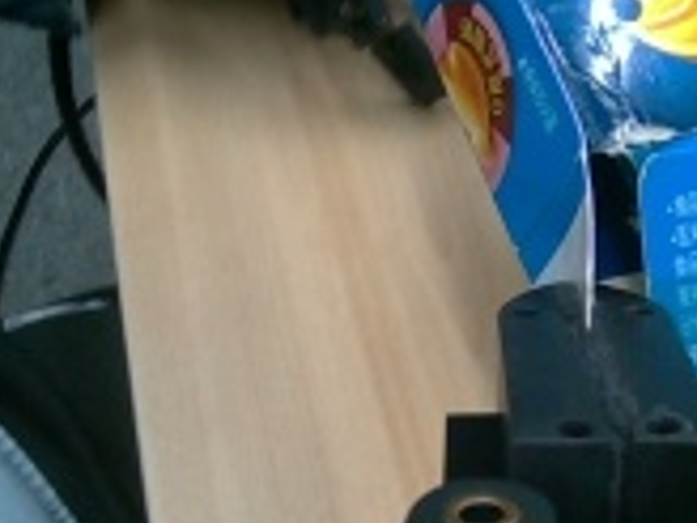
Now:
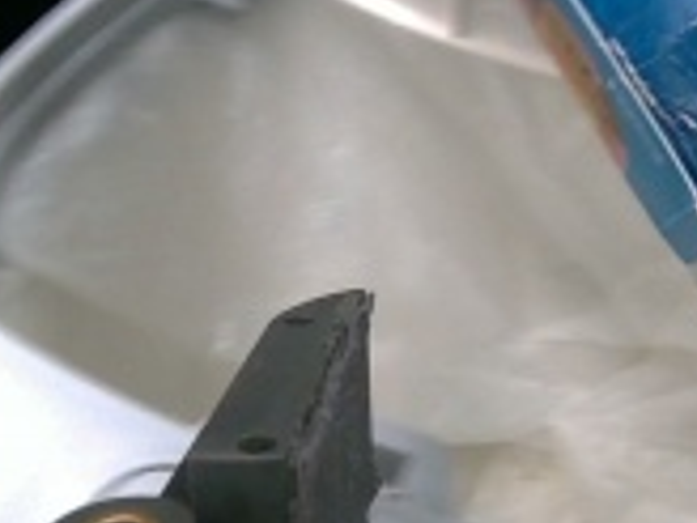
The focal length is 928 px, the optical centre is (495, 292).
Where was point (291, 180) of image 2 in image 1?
out of view
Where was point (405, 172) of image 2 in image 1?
out of view
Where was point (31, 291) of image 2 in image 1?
out of view
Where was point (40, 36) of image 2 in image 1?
out of view
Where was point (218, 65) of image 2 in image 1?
out of view
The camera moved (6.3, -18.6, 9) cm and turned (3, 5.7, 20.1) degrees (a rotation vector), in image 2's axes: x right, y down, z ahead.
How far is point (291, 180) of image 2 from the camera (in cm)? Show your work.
Match in image 1: out of view, so can't triangulate
Depth ~ 24.0 cm
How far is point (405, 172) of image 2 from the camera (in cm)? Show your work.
Match in image 1: out of view, so can't triangulate
Depth ~ 26.1 cm
